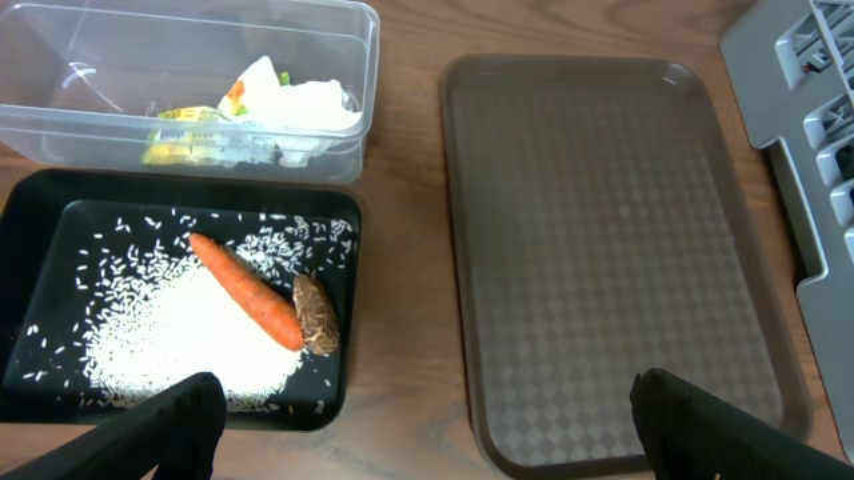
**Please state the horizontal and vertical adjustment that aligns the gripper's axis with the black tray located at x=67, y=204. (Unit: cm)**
31.5 centimetres left, 6.4 centimetres down

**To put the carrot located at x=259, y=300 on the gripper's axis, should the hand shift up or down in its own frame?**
Down

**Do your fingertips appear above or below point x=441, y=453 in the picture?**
Above

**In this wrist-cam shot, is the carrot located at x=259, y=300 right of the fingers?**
No

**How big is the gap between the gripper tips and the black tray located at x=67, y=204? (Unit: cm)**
42.4 centimetres

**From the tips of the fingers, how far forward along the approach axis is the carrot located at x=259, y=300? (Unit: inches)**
8.4 inches

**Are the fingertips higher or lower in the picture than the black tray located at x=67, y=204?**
Lower

